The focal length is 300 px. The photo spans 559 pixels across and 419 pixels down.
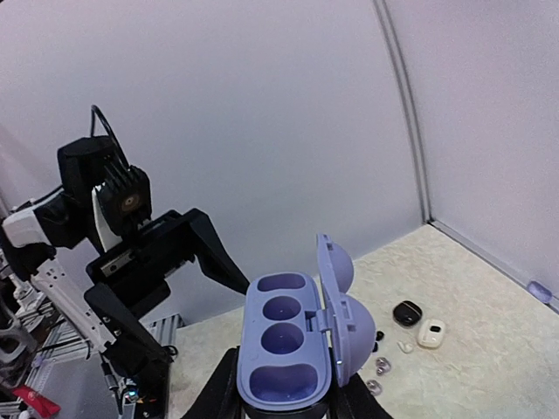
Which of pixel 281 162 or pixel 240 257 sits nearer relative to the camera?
pixel 281 162

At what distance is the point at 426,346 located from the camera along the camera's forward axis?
414mm

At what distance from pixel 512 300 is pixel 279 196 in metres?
0.531

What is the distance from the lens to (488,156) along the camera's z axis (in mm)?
469

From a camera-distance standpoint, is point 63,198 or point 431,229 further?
point 431,229

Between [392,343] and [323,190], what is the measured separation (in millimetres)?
370

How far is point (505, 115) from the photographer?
389 mm

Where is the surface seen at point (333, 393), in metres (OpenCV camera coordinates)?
(0.014, 0.048, 0.066)

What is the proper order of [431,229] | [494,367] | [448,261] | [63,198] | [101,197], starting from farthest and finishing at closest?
[431,229]
[448,261]
[494,367]
[63,198]
[101,197]

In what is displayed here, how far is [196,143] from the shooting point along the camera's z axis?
0.593 metres

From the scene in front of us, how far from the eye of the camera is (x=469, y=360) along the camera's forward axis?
359 millimetres

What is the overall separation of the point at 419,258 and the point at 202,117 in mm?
562

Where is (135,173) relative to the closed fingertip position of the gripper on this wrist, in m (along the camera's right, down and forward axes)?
(-0.099, -0.077, 0.091)

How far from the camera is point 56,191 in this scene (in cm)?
28.2

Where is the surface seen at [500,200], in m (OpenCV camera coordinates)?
(0.429, -0.016, 0.475)

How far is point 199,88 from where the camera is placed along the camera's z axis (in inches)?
21.89

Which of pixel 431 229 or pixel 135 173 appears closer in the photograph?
pixel 135 173

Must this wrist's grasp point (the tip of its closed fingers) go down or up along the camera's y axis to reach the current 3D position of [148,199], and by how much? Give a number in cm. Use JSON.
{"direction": "up", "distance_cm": 5.9}

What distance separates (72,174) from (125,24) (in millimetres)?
441

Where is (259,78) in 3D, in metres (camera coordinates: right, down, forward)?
(-0.043, -0.269, 0.574)

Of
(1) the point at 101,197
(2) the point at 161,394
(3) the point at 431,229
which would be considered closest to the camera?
(1) the point at 101,197

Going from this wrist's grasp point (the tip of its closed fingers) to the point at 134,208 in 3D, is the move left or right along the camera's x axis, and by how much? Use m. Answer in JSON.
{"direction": "left", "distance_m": 0.107}

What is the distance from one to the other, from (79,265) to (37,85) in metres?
0.444

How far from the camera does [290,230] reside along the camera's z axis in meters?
0.700

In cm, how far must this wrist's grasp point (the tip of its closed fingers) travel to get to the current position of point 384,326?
47.1

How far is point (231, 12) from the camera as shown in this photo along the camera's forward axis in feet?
1.680

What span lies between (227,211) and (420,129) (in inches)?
19.78
